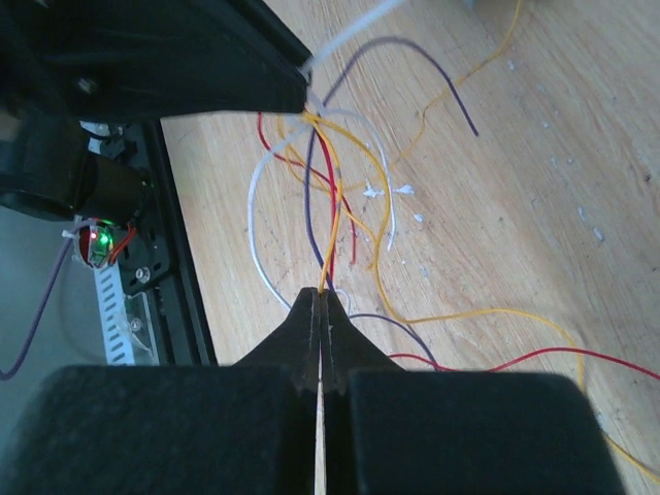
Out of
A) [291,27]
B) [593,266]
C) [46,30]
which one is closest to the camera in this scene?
[46,30]

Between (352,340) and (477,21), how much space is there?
29.9 centimetres

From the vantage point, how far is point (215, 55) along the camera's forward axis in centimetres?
12.5

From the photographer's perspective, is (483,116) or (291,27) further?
(291,27)

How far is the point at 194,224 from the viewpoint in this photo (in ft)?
1.29

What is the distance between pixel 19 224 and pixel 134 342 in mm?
301

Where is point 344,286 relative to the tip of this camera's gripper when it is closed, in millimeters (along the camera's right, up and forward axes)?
(15, -9, 159)

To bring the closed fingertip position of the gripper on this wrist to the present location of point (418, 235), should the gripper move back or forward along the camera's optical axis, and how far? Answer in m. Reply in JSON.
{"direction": "forward", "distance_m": 0.141}

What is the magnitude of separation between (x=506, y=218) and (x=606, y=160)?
2.60 inches

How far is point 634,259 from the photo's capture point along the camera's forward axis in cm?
22.9

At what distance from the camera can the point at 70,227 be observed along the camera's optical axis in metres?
0.48

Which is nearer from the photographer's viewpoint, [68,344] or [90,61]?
[90,61]

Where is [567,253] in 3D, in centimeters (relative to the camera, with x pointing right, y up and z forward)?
(14.3, -0.2, 24.5)

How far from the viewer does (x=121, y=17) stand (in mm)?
114

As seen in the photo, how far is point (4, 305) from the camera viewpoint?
20.46 inches

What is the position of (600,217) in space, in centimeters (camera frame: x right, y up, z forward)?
(16.1, 2.0, 24.1)

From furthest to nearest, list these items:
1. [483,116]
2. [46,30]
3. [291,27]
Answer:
[291,27] → [483,116] → [46,30]

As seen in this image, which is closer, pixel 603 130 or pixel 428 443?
pixel 428 443

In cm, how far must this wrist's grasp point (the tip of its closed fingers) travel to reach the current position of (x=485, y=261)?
15.8

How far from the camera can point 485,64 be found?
290 mm

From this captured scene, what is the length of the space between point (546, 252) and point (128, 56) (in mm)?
241

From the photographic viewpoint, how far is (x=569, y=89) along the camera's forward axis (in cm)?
26.2

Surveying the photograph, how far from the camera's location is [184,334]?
1.210 ft

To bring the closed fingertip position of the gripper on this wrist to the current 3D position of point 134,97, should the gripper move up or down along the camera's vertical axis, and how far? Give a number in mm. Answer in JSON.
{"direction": "up", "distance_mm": 70}

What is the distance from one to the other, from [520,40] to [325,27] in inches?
6.71

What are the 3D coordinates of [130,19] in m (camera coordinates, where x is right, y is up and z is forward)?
(-0.058, 0.066, 0.115)

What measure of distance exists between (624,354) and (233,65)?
0.25 m
